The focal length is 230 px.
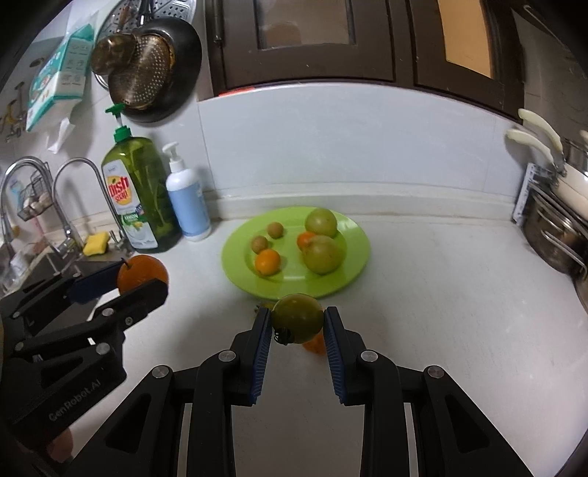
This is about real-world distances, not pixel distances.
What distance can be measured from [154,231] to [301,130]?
12.48 inches

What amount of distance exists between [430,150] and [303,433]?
47.0 cm

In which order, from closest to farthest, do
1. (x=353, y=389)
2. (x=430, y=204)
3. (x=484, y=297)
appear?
(x=353, y=389)
(x=484, y=297)
(x=430, y=204)

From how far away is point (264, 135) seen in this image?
0.359 m

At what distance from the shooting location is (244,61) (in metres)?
0.316

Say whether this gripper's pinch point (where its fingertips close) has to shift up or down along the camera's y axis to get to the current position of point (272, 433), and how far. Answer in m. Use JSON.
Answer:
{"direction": "down", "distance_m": 0.123}

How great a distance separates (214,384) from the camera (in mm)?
62

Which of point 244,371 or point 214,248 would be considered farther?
point 214,248

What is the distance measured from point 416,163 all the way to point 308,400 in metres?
0.420

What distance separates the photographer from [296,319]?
0.110 m

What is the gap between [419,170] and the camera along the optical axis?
1.220 feet

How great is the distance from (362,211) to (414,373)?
384mm

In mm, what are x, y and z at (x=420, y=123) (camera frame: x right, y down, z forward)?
(223, -232, 315)

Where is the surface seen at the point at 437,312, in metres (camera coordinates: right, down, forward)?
(0.175, 0.074, 0.237)

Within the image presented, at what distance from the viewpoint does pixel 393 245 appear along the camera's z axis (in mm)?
347

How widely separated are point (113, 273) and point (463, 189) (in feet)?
1.887

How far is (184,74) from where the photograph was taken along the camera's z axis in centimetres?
25.6

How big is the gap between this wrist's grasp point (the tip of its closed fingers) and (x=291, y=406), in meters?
0.114

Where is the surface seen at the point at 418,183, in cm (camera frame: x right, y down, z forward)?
(24.1, -13.7, 38.9)

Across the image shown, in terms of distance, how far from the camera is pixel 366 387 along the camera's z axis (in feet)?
0.216

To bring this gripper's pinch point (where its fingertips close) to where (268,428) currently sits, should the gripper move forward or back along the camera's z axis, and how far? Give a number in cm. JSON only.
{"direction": "forward", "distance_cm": 2.7}

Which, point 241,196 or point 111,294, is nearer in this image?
point 111,294

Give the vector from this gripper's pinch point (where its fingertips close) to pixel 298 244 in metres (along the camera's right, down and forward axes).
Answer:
(0.001, -0.047, 0.203)

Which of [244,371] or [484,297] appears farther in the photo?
[484,297]

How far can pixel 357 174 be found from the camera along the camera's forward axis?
1.289 feet

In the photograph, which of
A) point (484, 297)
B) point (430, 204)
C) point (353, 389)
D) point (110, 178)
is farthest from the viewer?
point (430, 204)

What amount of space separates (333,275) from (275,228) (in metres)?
0.133
